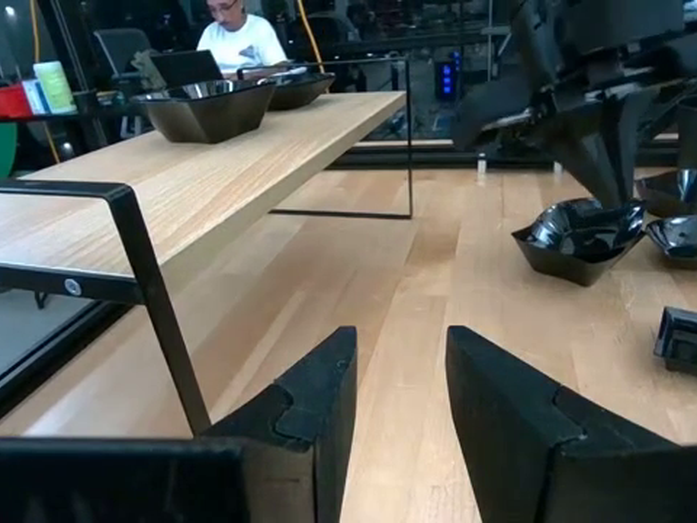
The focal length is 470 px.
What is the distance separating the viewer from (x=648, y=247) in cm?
43.9

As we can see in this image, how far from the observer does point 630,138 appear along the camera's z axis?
320mm

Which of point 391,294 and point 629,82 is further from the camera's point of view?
point 391,294

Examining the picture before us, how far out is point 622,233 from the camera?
39.2cm

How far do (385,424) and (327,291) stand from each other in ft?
0.57

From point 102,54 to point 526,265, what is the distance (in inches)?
100.93

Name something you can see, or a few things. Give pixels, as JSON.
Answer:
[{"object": "person", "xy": [234, 35]}]

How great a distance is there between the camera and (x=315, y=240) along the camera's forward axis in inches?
21.25

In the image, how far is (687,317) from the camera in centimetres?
32.2

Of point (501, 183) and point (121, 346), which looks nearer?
point (121, 346)

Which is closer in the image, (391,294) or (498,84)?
(498,84)

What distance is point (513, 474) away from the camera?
7.1 centimetres

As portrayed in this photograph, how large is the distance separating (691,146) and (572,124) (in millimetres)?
276

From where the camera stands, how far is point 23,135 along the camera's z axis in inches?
134.40

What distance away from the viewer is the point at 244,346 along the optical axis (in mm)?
370

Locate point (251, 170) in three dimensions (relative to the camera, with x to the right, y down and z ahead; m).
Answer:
(-0.058, -0.055, 0.286)

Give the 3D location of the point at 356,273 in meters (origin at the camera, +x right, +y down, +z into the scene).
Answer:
(0.008, 0.012, 0.457)

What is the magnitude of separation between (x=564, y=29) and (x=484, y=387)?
31.1 cm
